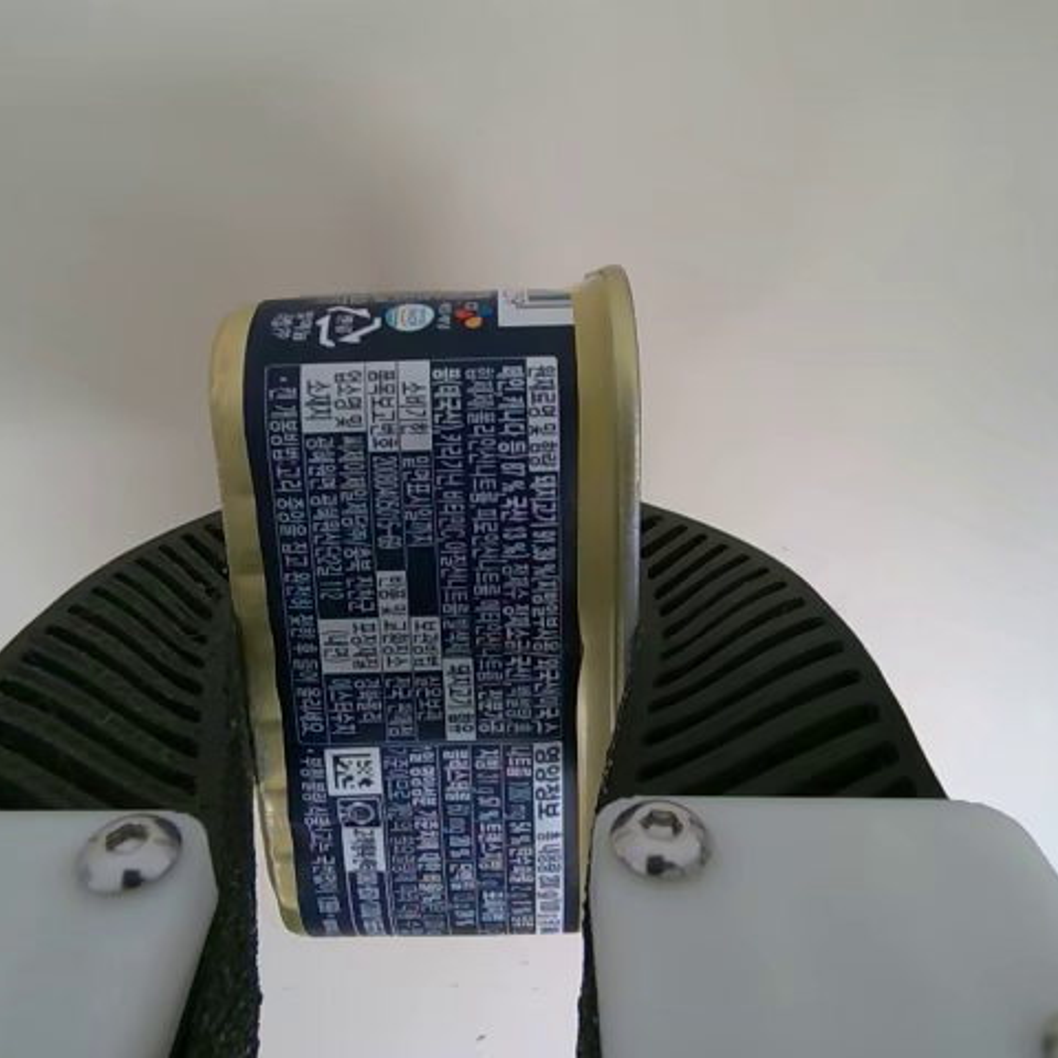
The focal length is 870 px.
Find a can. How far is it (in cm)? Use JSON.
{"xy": [430, 450], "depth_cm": 9.4}
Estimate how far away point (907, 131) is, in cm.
19.6
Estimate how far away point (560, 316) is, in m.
0.093
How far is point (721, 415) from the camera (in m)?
0.203
